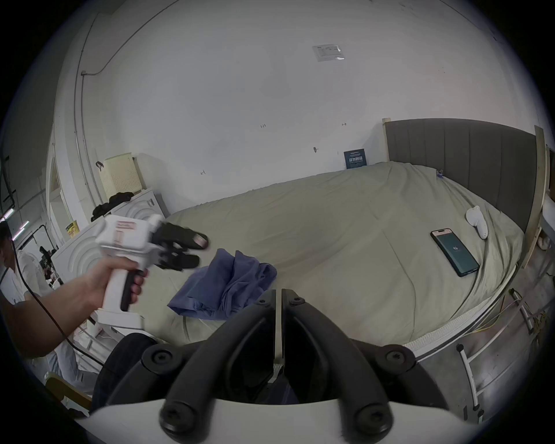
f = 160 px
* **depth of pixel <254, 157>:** 124.3 centimetres
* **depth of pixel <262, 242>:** 52.4 centimetres
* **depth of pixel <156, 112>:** 107.3 centimetres
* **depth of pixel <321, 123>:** 106.9 centimetres
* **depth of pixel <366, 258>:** 33.9 centimetres
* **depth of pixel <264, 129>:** 113.3 centimetres
